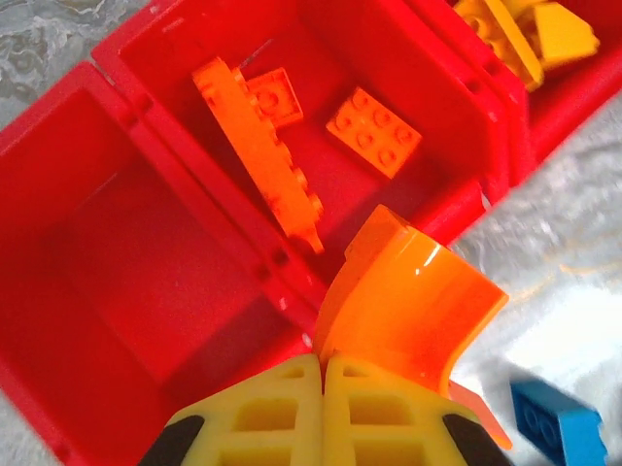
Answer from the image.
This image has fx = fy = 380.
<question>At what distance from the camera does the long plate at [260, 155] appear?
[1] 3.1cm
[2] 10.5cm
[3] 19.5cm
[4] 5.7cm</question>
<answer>3</answer>
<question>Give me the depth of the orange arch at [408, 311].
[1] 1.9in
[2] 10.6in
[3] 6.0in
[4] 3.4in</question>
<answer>4</answer>
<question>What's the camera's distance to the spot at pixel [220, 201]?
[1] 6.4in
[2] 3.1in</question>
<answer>1</answer>
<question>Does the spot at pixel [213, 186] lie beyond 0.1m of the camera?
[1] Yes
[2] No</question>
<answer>1</answer>
